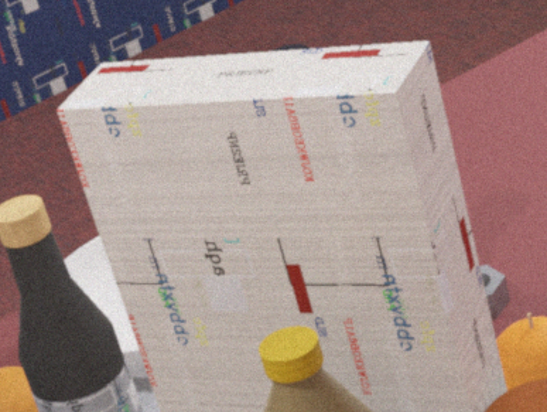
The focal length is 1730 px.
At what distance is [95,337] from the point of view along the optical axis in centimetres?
101.0

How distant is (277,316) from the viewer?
0.928 meters

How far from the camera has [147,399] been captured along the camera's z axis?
3.963ft

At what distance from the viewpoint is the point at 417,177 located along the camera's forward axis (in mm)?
849

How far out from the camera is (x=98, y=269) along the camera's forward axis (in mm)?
1316

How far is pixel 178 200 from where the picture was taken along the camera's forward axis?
0.911 m

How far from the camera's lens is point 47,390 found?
1.014 meters

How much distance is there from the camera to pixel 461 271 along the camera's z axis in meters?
0.902
